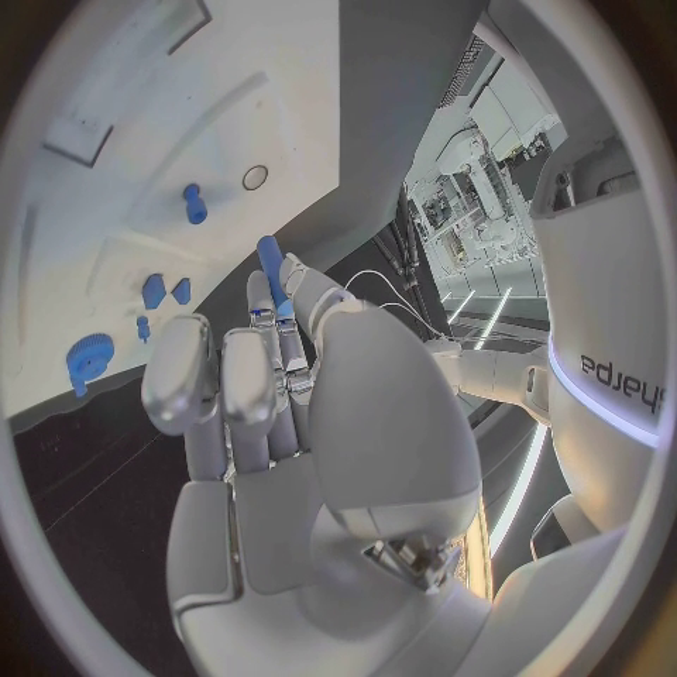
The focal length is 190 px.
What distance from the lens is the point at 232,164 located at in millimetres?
102

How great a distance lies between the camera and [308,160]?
0.150 m

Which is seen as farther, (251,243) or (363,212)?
(363,212)

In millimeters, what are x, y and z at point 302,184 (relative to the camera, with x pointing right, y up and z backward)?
(-32, 132, -178)

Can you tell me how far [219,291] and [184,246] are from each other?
0.135 metres

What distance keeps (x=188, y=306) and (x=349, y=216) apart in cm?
30.9

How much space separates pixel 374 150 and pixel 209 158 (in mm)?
195

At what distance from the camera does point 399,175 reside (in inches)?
11.89

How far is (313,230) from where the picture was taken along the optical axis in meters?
0.309

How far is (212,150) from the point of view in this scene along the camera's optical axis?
0.082m

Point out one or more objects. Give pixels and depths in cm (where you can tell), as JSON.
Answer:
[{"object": "blue pin", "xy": [268, 264]}, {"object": "gear", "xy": [89, 361]}, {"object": "short upright peg", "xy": [193, 205], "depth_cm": 9.2}]

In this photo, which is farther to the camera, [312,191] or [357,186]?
[357,186]

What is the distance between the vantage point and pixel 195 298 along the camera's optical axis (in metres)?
0.218

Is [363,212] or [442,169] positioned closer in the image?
[363,212]

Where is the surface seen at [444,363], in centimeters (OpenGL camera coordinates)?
(27.6, -5.0, -41.5)

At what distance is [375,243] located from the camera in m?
0.640

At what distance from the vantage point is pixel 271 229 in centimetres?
21.9

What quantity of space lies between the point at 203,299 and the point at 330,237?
27.0cm
